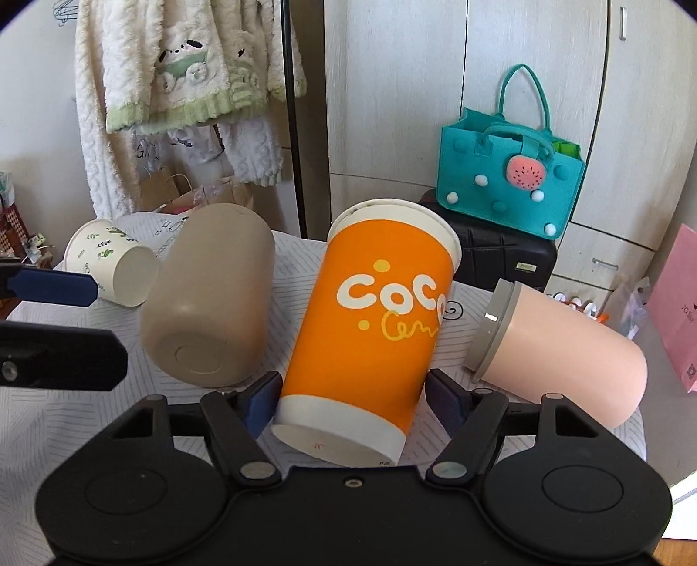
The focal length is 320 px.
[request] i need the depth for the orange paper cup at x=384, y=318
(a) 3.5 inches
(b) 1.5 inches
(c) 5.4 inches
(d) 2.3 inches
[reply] (c) 5.4 inches
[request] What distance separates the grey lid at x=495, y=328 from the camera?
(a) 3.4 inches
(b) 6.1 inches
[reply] (b) 6.1 inches
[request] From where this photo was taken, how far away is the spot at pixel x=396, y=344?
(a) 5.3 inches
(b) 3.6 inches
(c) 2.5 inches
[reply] (a) 5.3 inches
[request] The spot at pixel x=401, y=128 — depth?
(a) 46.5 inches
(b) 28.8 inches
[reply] (b) 28.8 inches
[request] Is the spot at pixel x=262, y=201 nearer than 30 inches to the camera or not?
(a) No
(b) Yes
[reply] (a) No
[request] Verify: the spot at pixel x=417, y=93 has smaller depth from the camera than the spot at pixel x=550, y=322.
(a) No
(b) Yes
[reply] (a) No
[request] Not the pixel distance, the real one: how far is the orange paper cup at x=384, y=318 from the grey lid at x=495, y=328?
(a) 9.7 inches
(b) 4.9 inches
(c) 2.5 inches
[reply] (c) 2.5 inches
